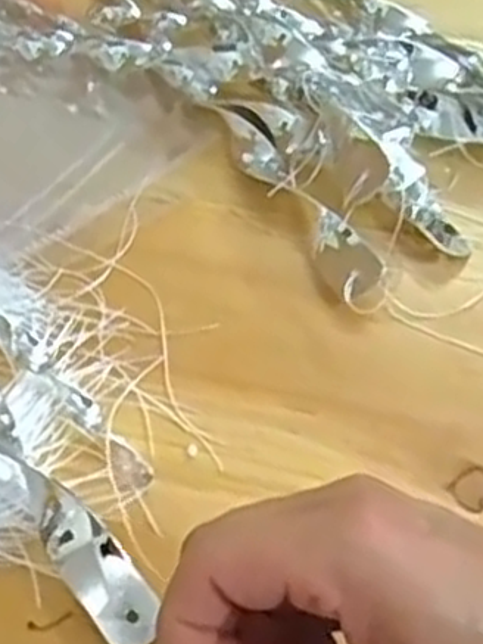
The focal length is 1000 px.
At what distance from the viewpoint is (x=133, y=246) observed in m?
0.465

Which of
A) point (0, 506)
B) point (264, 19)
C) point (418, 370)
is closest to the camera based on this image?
point (0, 506)

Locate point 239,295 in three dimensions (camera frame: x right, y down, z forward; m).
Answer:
(-0.001, -0.012, 0.452)

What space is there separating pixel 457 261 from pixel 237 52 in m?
0.156

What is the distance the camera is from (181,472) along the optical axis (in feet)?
1.307

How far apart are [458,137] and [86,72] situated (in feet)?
0.680

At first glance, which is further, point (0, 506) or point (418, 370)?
point (418, 370)

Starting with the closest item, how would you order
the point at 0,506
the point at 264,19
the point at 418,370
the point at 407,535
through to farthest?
the point at 407,535 < the point at 0,506 < the point at 418,370 < the point at 264,19

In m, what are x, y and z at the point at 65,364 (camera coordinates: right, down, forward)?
(-0.075, 0.018, 0.424)

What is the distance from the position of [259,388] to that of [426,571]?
0.186 m

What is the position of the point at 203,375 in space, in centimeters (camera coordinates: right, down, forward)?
(-1.6, 2.2, 42.7)

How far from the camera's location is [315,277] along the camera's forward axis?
45.4cm

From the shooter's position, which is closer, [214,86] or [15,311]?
[15,311]

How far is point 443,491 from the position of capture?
39.7 centimetres

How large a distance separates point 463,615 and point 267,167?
27.6 cm

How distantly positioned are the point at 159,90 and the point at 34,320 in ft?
0.542

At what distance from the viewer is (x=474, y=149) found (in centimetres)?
48.8

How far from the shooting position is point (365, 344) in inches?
17.13

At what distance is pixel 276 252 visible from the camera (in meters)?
0.466

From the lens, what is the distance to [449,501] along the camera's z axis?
39.5 cm

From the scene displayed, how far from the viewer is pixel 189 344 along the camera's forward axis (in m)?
0.434

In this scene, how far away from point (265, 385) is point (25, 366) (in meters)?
0.101
